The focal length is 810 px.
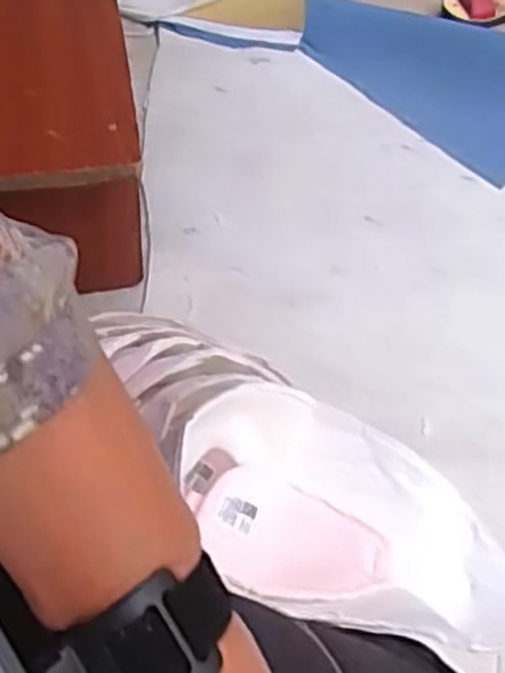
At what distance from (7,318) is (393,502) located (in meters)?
0.357

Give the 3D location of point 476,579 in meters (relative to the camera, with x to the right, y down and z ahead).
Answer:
(0.132, 0.139, 0.535)

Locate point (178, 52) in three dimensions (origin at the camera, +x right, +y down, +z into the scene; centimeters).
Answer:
(-12.2, -46.8, 127.2)

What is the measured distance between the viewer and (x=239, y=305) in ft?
3.228

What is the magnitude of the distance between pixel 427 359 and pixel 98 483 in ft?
2.318

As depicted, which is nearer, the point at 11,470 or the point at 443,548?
the point at 11,470

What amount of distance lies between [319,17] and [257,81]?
16.9 cm

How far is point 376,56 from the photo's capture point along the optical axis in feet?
4.098

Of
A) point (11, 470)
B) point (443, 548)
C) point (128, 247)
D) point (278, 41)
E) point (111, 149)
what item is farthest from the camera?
point (278, 41)

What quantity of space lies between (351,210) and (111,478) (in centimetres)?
83.6

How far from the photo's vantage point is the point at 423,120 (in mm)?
1215

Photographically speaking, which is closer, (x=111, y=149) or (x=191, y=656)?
(x=191, y=656)

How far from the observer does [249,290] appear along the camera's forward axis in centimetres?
99.9

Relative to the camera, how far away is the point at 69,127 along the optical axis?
783mm

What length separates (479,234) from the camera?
3.442 ft

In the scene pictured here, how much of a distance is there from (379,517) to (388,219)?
1.900ft

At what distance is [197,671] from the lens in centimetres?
27.9

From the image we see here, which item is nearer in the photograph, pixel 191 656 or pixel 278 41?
pixel 191 656

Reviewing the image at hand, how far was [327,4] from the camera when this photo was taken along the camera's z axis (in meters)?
1.266

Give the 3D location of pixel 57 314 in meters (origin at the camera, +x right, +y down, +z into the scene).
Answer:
(-0.068, -0.008, 0.280)

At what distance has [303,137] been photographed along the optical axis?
3.808 feet

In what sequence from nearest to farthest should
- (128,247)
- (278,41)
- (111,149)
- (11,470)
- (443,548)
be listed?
(11,470)
(443,548)
(111,149)
(128,247)
(278,41)

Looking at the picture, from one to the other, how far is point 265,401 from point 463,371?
1.409 feet
